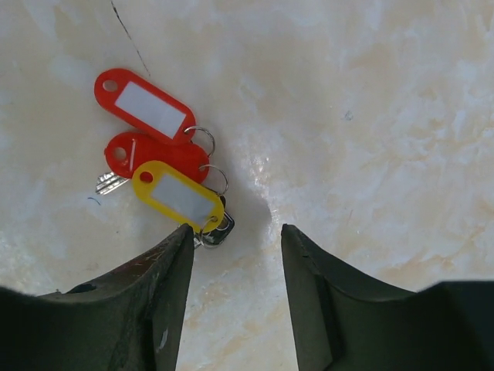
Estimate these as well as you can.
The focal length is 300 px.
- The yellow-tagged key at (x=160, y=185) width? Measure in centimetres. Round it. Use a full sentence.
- The yellow-tagged key at (x=160, y=185) is approximately 2 cm in width.
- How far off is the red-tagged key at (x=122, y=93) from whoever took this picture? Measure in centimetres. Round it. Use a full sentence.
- Looking through the camera, the red-tagged key at (x=122, y=93) is about 14 cm away.
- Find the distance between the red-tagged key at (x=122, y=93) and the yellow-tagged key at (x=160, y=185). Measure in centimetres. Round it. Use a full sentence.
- distance from the red-tagged key at (x=122, y=93) to the yellow-tagged key at (x=160, y=185) is roughly 5 cm
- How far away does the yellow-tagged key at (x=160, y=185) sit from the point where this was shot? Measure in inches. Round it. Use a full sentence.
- The camera is separated from the yellow-tagged key at (x=160, y=185) by 6 in.
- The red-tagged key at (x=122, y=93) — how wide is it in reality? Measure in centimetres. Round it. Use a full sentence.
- The red-tagged key at (x=122, y=93) has a width of 2 cm.
